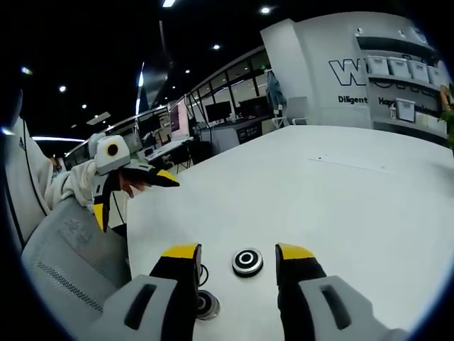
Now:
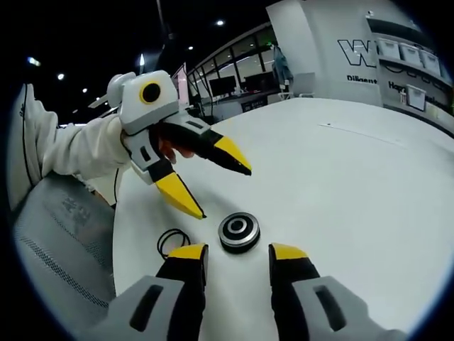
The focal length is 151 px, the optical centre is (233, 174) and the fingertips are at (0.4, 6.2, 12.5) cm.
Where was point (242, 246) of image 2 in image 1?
[250, 273]
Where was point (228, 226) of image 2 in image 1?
[239, 258]
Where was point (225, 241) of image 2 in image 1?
[237, 269]
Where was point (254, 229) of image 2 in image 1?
[259, 260]
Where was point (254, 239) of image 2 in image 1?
[259, 267]
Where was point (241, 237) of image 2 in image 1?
[249, 266]
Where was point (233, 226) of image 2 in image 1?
[243, 258]
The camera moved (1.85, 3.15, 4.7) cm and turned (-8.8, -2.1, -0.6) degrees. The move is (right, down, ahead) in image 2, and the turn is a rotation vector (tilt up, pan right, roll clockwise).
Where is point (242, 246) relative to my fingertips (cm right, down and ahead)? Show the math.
In image 1: (250, 273)
Lens distortion: too large to triangulate
Depth by eye: about 12.9 cm
Right of the camera: about 0.8 cm
Down from the camera: about 6.8 cm
From the fingertips = (right, down, depth) - fingertips = (0.8, 6.8, 12.9) - (0.4, 6.2, 12.5) = (0.4, 0.6, 0.4) cm
If I closed now, would that point be between the fingertips? yes
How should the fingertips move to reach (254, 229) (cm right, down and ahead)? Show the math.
In image 1: (259, 260)
Lens distortion: too large to triangulate
Depth by eye: about 13.6 cm
Right of the camera: about 1.9 cm
Down from the camera: about 5.3 cm
From the fingertips = (right, down, depth) - fingertips = (1.9, 5.3, 13.6) - (0.4, 6.2, 12.5) = (1.5, -0.9, 1.1) cm
If I closed now, would that point be between the fingertips? maybe
